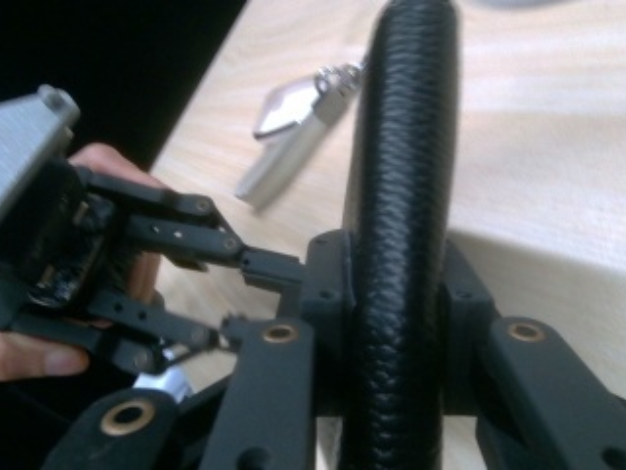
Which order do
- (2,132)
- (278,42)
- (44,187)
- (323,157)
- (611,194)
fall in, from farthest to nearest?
(278,42), (323,157), (44,187), (2,132), (611,194)

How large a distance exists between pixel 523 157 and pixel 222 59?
412 mm

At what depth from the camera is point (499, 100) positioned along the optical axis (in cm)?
17.2

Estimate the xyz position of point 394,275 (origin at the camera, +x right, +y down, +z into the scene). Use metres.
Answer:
(0.015, 0.007, 0.077)

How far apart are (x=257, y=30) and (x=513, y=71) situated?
33.4 centimetres

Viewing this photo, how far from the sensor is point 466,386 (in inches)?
3.03

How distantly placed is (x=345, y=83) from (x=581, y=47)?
0.128 meters

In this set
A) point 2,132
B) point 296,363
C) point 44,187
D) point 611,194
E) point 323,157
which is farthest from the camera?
point 323,157

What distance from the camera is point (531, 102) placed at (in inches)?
6.30

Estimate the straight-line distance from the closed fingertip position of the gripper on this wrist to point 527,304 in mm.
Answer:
58

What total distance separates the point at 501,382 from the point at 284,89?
0.267m

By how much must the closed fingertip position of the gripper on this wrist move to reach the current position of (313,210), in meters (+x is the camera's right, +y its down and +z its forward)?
(-0.015, -0.020, 0.124)

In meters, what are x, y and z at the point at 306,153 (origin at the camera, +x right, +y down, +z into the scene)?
(-0.004, -0.050, 0.264)

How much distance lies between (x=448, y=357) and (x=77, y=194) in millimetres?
169

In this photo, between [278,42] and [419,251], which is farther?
[278,42]

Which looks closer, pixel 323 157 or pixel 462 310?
pixel 462 310

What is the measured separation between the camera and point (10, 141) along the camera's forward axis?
0.150 metres

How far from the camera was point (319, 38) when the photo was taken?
0.326m

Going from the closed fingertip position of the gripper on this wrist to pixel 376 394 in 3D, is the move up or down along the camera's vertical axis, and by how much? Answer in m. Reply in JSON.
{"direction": "down", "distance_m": 0.021}

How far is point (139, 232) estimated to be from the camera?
7.49 inches

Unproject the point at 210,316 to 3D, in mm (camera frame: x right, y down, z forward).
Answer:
(-64, 51, 271)

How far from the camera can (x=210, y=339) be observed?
17.2cm

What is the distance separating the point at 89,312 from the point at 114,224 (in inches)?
1.52

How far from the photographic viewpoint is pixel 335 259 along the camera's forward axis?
0.092 m

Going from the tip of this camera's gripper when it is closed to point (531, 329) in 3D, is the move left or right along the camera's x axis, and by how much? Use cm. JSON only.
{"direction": "right", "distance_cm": 2.1}

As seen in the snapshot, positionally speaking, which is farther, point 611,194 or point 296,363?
point 611,194

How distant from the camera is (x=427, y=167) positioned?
3.15 inches
